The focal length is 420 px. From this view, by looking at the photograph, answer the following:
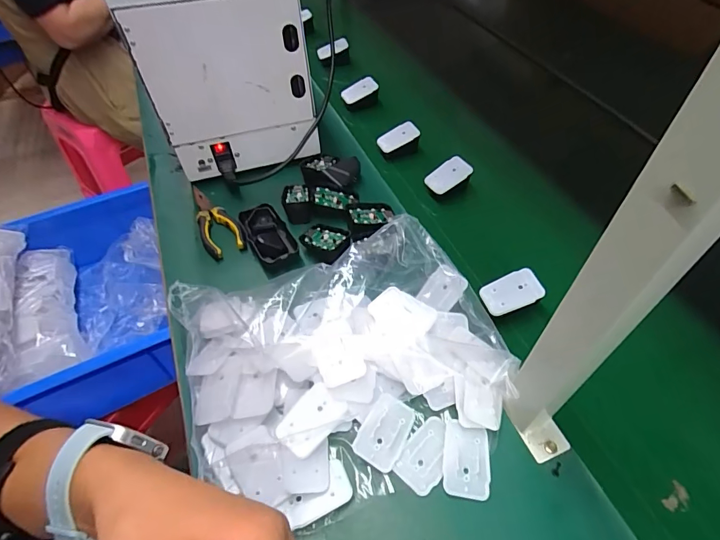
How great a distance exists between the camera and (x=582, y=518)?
0.36 meters

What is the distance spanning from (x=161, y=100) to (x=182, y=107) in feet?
0.08

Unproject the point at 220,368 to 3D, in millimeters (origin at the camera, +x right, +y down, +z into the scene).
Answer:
(-143, 102, 437)

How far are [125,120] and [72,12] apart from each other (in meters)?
0.26

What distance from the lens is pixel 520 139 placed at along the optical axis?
1482 mm

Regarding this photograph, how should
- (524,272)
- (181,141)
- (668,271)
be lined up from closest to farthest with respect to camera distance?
(668,271) < (524,272) < (181,141)

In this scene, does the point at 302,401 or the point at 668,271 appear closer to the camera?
the point at 668,271

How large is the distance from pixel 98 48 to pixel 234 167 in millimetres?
842

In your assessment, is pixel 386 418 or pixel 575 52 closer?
pixel 386 418

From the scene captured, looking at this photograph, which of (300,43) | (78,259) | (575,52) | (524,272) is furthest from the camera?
(575,52)

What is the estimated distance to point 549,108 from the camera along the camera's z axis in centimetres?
137.8

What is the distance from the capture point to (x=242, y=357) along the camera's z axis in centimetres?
44.0

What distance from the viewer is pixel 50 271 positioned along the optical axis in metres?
0.81

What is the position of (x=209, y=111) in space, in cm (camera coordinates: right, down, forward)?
(-20.7, -21.9, 58.6)

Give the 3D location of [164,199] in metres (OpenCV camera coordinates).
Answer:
(-0.305, -0.111, 0.669)

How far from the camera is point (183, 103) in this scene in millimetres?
566

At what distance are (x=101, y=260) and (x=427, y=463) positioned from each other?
798 millimetres

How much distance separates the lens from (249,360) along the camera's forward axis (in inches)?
17.25

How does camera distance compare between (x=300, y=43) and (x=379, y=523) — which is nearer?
(x=379, y=523)

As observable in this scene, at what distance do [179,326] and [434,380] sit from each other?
285 millimetres

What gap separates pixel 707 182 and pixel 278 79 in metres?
0.53

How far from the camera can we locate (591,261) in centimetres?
25.6

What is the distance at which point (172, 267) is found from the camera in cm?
57.5
